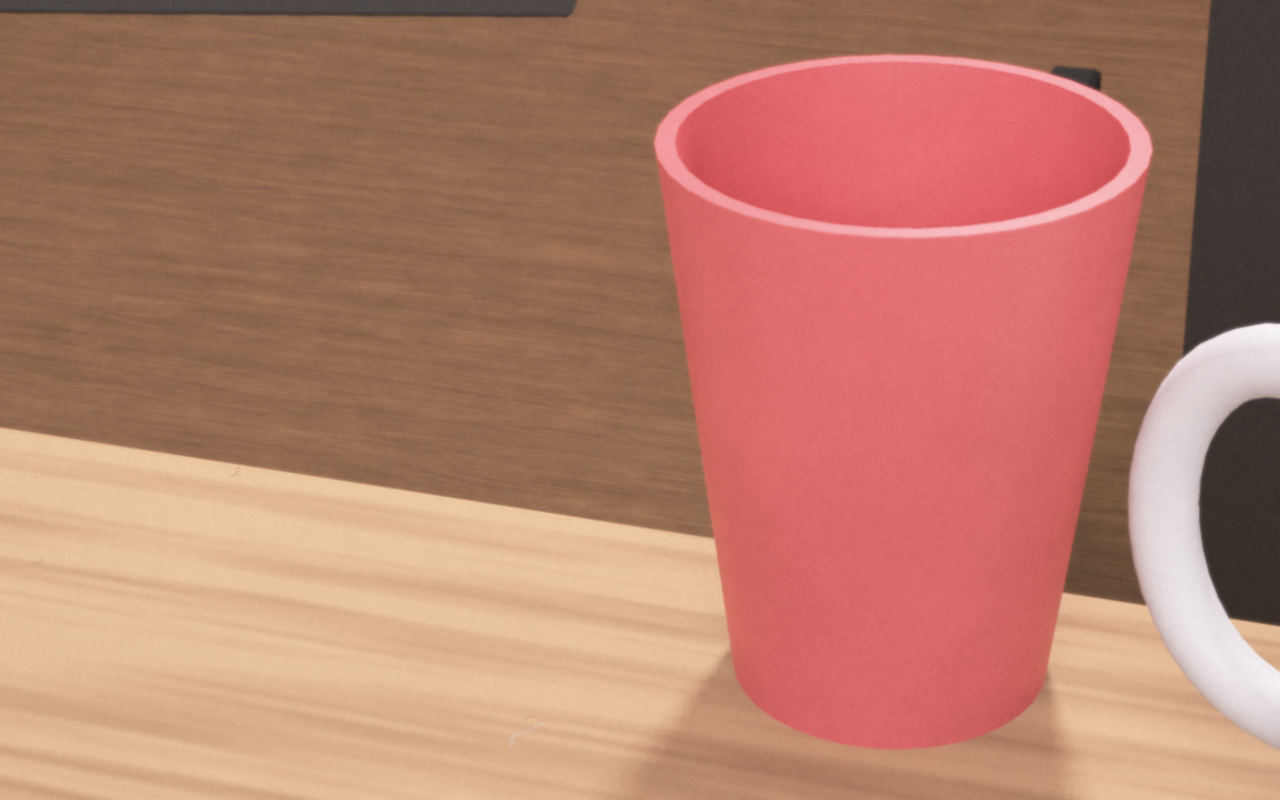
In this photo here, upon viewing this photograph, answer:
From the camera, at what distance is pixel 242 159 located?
290.0cm

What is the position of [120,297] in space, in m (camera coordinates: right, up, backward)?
(-0.511, 0.101, -2.582)

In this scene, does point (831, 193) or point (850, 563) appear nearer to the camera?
point (850, 563)

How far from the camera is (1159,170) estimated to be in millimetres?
2811

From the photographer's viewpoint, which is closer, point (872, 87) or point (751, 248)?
point (751, 248)

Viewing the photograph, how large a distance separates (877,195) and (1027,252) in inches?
2.68

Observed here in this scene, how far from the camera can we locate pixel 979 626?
399 mm

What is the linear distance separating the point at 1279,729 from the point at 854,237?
93 mm

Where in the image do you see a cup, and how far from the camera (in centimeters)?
(897, 373), 37.1 centimeters

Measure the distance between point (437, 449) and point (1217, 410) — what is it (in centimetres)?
193.8

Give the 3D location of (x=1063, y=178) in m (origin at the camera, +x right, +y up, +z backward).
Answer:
(0.067, 0.035, -0.412)

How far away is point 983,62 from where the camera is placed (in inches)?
16.52

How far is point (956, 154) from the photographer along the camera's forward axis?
0.424 metres

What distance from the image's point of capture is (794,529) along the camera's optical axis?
0.393 meters

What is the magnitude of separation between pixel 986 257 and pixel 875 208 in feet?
0.228

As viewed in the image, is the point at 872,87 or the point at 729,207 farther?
the point at 872,87

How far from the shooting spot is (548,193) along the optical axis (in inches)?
109.96

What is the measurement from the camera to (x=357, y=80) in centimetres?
311.8
